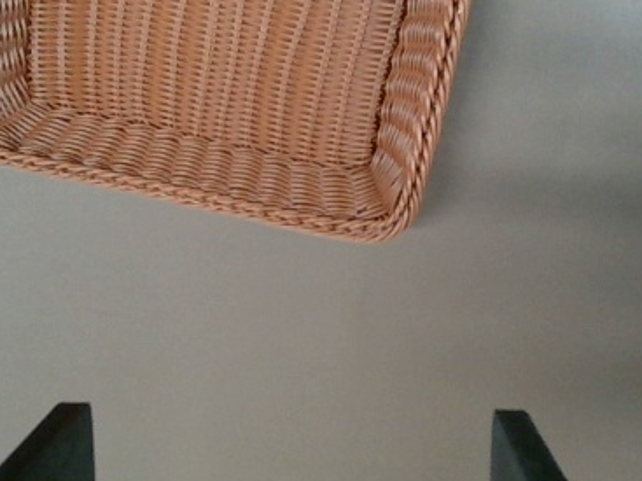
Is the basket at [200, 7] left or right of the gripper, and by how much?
left: 9.0 cm
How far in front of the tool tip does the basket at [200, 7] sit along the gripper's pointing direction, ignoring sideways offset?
35.1 cm
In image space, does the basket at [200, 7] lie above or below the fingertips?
above
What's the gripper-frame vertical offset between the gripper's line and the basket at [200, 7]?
up: 16.6 cm
